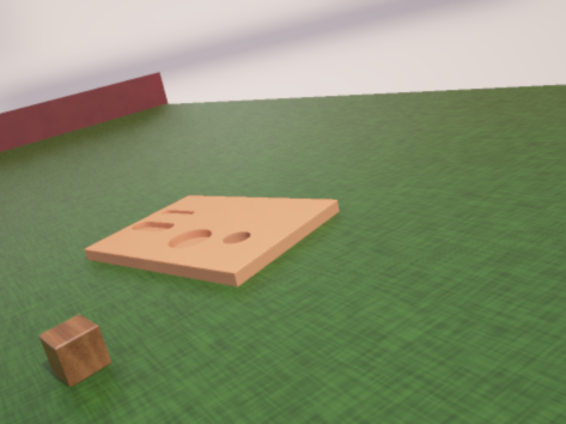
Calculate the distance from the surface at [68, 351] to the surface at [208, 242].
~15.9 cm.
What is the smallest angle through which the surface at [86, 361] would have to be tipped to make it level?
~90 degrees.
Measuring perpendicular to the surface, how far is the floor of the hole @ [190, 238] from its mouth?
~0.7 cm.
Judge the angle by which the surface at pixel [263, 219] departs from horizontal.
~0 degrees.
